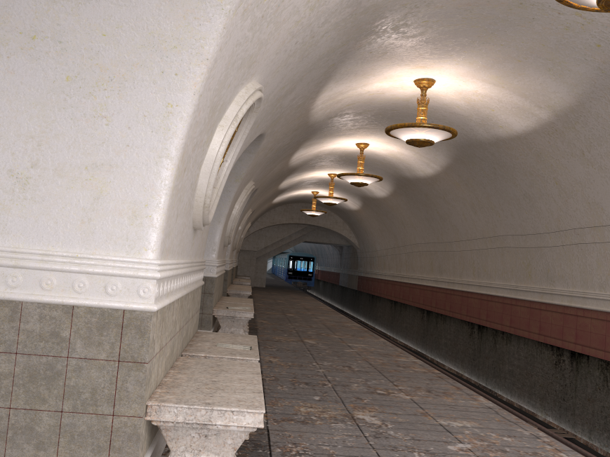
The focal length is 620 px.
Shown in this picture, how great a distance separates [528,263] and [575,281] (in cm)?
165

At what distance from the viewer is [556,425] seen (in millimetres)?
10141

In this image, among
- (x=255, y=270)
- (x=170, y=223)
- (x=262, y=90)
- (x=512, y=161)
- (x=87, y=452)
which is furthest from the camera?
(x=255, y=270)

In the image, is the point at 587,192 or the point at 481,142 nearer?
the point at 587,192

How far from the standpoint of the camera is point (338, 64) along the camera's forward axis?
705 cm

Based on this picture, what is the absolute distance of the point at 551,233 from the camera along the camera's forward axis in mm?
10422

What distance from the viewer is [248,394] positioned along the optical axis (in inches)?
140

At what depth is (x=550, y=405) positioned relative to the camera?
10.5 meters

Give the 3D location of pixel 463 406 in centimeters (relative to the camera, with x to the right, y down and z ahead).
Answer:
(158, 177, 626)

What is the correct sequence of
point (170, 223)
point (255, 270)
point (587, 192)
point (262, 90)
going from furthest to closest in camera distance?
1. point (255, 270)
2. point (587, 192)
3. point (262, 90)
4. point (170, 223)

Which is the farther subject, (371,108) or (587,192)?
(371,108)

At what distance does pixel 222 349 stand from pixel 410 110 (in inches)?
258

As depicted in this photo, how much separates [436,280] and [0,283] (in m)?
14.7

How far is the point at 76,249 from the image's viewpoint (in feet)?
10.2

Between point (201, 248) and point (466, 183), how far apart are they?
8.27 metres

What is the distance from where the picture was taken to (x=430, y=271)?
1755 cm

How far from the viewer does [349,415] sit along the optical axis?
541cm

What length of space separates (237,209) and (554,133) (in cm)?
495

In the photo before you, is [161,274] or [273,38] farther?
[273,38]

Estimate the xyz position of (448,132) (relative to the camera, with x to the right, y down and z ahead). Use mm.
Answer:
(1960, -1313, 8556)

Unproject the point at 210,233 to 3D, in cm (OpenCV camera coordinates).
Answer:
(-138, 8, 911)

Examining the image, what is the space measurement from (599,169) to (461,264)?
267 inches

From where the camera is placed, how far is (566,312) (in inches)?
396
